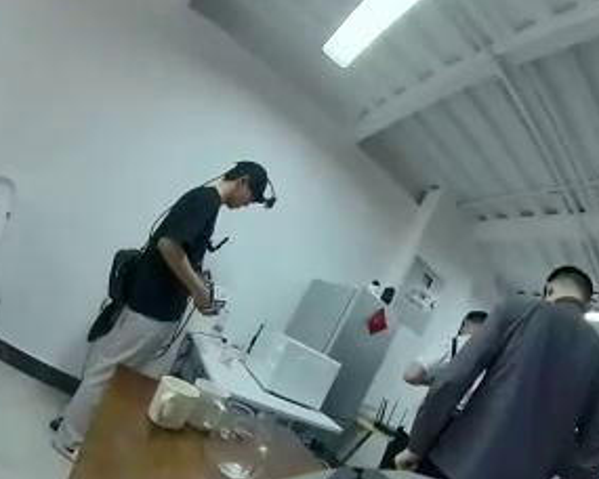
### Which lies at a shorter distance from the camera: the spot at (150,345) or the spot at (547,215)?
The closer one is the spot at (150,345).

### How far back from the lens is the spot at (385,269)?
Around 2.75 m.

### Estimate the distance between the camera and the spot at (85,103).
Somewhere near 1.94 m.

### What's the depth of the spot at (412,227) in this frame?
2.85 m from the camera.

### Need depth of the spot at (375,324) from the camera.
About 1.97 m from the camera.

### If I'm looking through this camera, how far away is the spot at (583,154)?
It's 1.64 m away.

